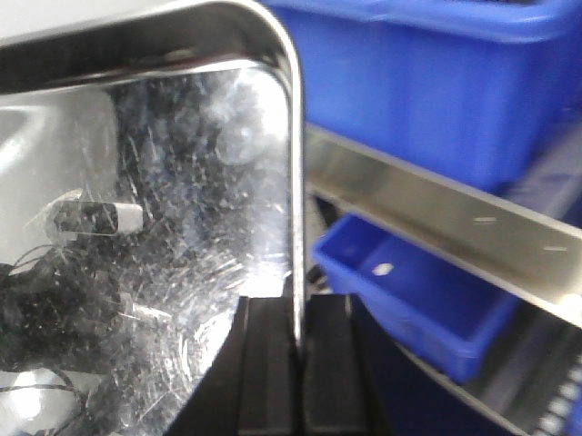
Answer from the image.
What depth does the camera see the spot at (46, 47) at, in centimetres? -> 19.6
The spot at (169, 16) or the spot at (223, 406): which one is farther away from the camera? -> spot at (169, 16)
Let me know the depth of the spot at (142, 320). [centimetres] -> 19.0
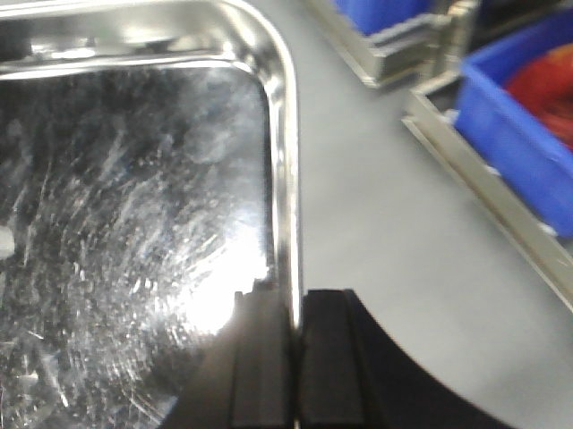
What depth does the camera see the spot at (160, 67) at, in centimetres? -> 17.3
The spot at (489, 135) or the spot at (35, 58): which one is farther away from the camera? -> spot at (489, 135)
Let me know the depth of the spot at (243, 263). [centimetres] -> 15.5
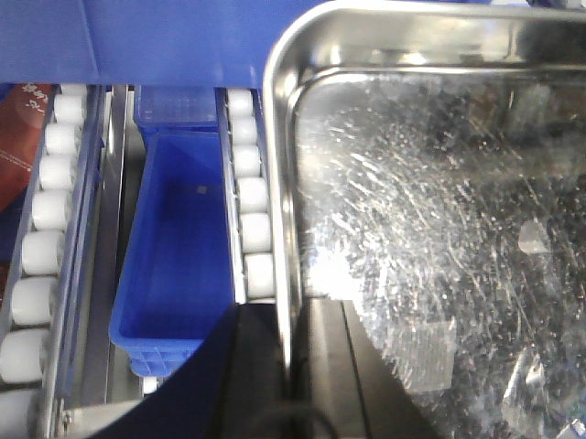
What depth does the camera see the spot at (453, 167) at, in centimetres? -> 18.5
The spot at (456, 276) or the spot at (182, 233): which one is farther away from the camera? -> spot at (182, 233)
Let me know the depth of the spot at (369, 147). [centimetres] -> 17.8
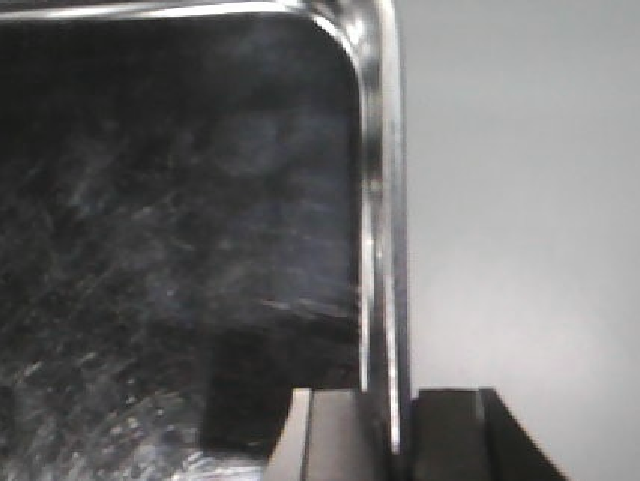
What depth does the camera see the spot at (265, 447) at, in centimetres? -> 15.4
The spot at (433, 397) or the spot at (29, 42): which one is farther away from the camera? -> spot at (29, 42)
Let me know the depth of the spot at (368, 394). [centimetres] -> 11.5
